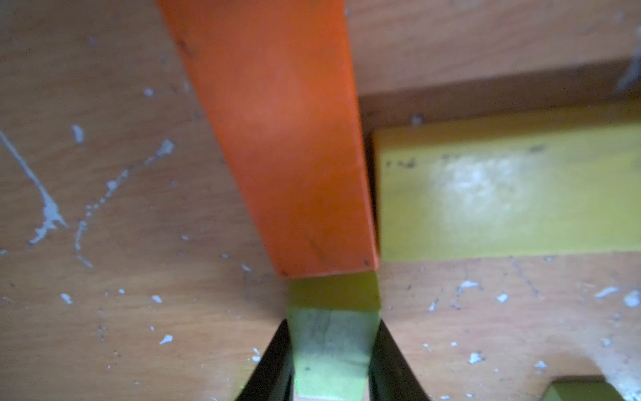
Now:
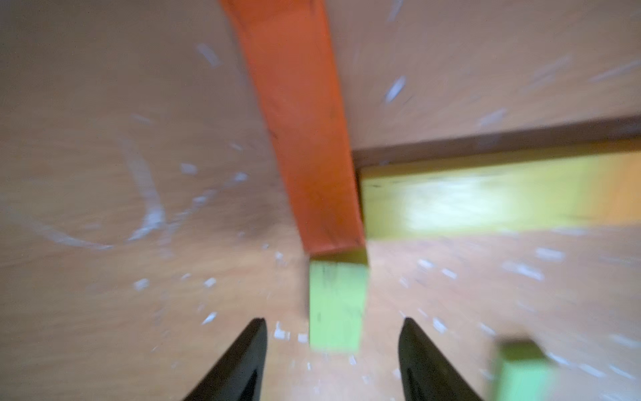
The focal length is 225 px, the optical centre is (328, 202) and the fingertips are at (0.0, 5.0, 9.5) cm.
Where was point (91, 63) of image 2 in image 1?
out of view
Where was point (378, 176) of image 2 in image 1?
[408, 146]
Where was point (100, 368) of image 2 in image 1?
[53, 382]
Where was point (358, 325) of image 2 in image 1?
[362, 383]
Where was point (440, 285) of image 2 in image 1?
[486, 312]
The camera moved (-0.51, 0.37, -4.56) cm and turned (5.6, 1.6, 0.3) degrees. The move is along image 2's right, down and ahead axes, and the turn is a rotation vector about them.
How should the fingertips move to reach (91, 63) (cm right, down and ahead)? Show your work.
Match in image 1: out of view, so can't triangulate
Depth ≈ 9.0 cm
Right of the camera ≈ -9.5 cm
Down from the camera ≈ -5.2 cm
Offset = (right, down, depth) - fingertips = (-9.5, -5.2, 9.0) - (0.0, 5.0, 9.5) = (-9.5, -10.2, -0.5) cm
Between the fingers? no
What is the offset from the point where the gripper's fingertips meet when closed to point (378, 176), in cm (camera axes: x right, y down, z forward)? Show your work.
Match in image 1: (408, 146)
Lens distortion: small
Without the rotation = (408, 146) rotated by (-5.6, -1.6, -0.3) degrees = (399, 169)
Disparity in x = 399 - 378 = 21 px
Pixels from centre = 399 - 328 = 71 px
Depth = (focal length × move right - pixels from centre × move ahead) / disparity = (225 × (-0.51) - 71 × (-4.56)) / 21 = (-114.75 - (-323.76)) / 21 = 209.01 / 21 = 10.0 cm
Right of the camera = (x - centre x) × depth / focal length = (378 - 328) × 10.0 / 225 = 2.2 cm
Down from the camera = (y - centre y) × depth / focal length = (176 - 202) × 10.0 / 225 = -1.2 cm
Offset = (right, down, depth) - fingertips = (2.2, -1.2, 10.0) - (0.0, 5.0, 9.5) = (2.2, -6.2, 0.5) cm
Between the fingers? no
